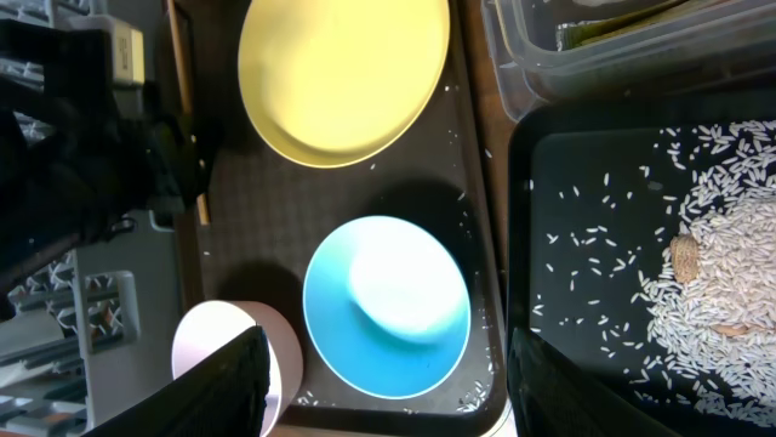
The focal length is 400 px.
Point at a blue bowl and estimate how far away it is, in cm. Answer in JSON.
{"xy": [389, 327], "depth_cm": 29.9}
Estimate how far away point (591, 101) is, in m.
0.238
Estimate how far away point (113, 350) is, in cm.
32.7
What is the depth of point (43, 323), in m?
0.447
